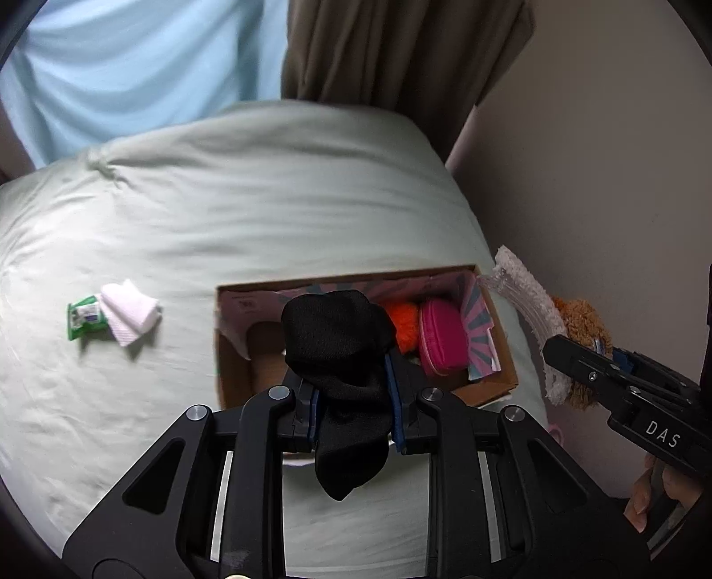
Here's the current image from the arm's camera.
If I'm looking through this camera, how far away is the cardboard box at (x=501, y=352)?
(A) 832 mm
(B) 579 mm
(C) 280 mm
(D) 402 mm
Answer: C
How much distance separates the camera from the pale green bedsheet at (x=267, y=201)?
(A) 437 mm
(B) 890 mm
Answer: A
camera to the orange fluffy ball at (x=407, y=328) distance pls
(A) 685 mm
(B) 317 mm
(C) 68 mm
(D) 147 mm
Answer: B
Where along the depth axis is the point at (x=245, y=222), counting from the camera?
(A) 411 mm
(B) 281 mm
Answer: A
